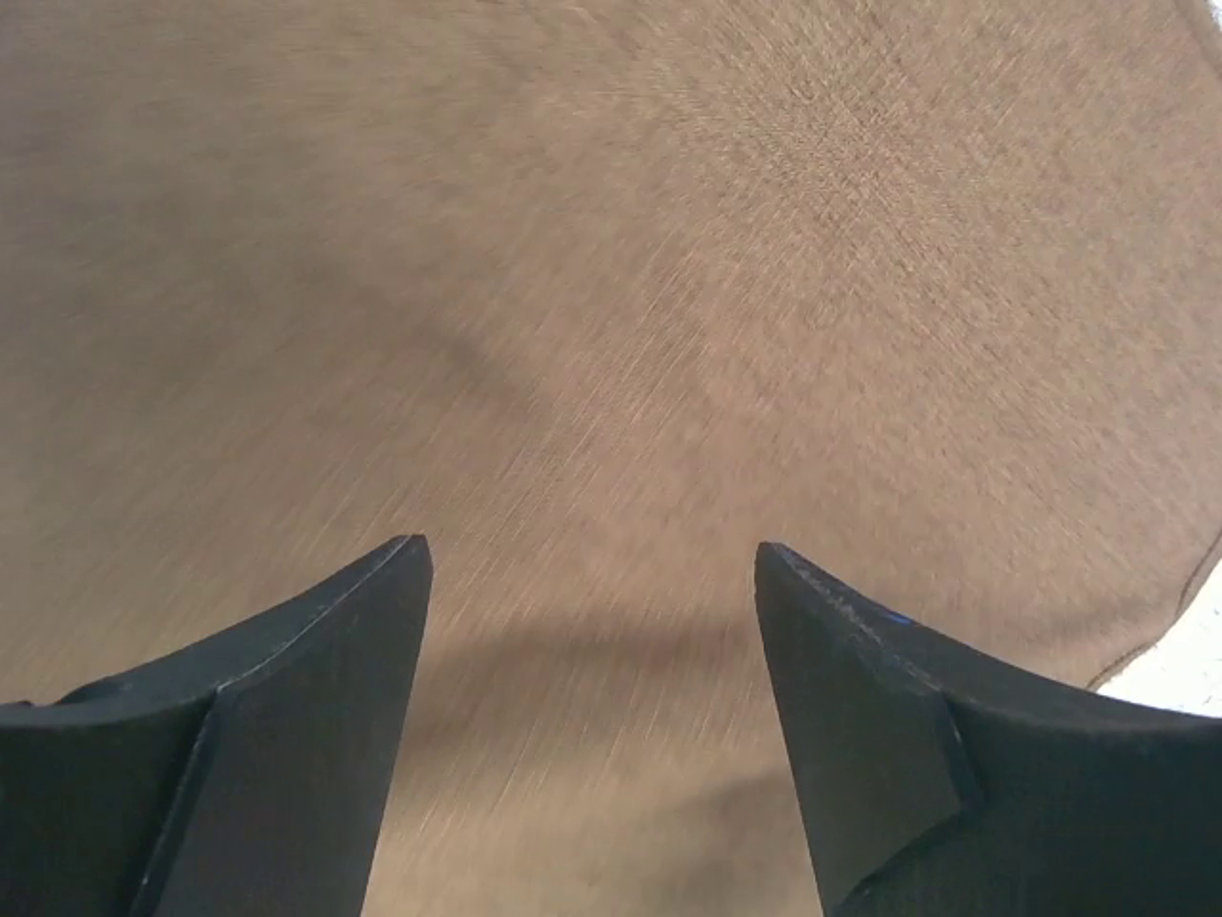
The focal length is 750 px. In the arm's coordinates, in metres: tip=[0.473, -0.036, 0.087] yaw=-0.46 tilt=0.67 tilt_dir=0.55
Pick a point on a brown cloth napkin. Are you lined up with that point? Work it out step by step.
Brown cloth napkin: at (604, 295)
Going straight down, the gripper lands at: (499, 460)
Offset right in the image ≈ 0.030 m
Offset up in the image ≈ 0.044 m
Image right, in the arm's axes = (cos(yaw), sin(yaw)) = (cos(-0.46), sin(-0.46)) = (0.896, -0.444)
Image up, in the arm's axes = (-sin(yaw), cos(yaw)) = (0.444, 0.896)
Move = offset right × image right + offset up × image up = 0.030 × (0.896, -0.444) + 0.044 × (0.444, 0.896) = (0.046, 0.026) m
Goal = tip + move = (0.473, -0.036) + (0.046, 0.026) = (0.519, -0.010) m
Length of the move = √(0.046² + 0.026²) = 0.053 m
Lined up (within 0.02 m)? 0.053 ≥ 0.02, so no
